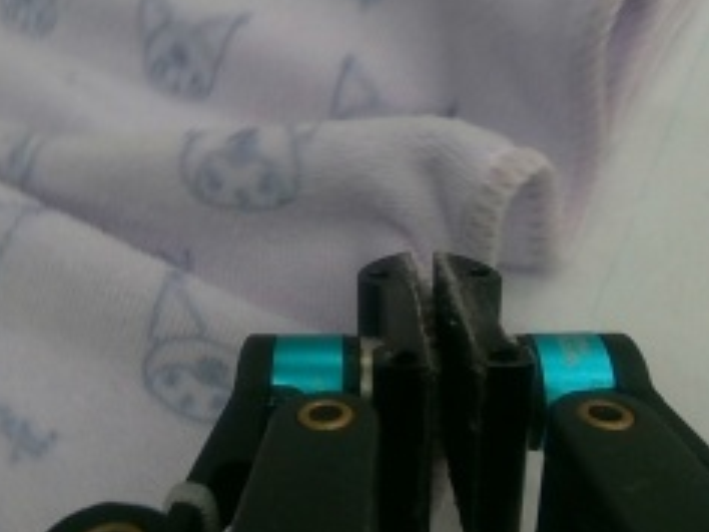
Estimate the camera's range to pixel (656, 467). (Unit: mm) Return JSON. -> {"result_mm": 61}
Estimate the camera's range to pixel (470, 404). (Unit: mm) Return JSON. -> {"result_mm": 77}
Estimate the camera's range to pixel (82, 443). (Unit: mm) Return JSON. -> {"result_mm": 98}
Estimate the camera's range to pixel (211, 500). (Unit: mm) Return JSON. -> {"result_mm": 65}
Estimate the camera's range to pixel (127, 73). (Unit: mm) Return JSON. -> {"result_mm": 163}
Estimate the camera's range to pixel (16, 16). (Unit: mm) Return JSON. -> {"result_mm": 171}
